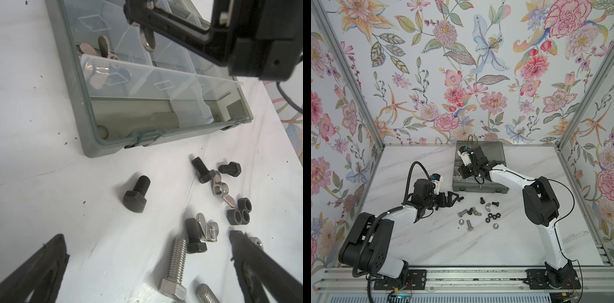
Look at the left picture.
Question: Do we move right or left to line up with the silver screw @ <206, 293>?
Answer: The answer is right.

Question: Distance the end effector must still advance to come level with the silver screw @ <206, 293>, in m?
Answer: Around 0.03 m to go.

